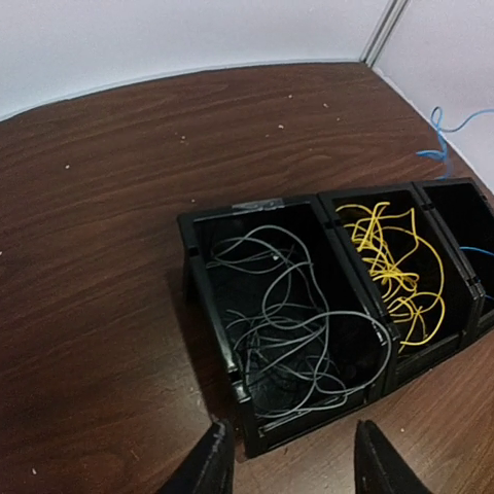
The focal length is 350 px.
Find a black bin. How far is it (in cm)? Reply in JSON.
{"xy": [358, 345], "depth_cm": 26.5}
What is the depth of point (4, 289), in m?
0.241
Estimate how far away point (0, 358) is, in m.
0.213
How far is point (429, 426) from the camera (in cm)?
29.8
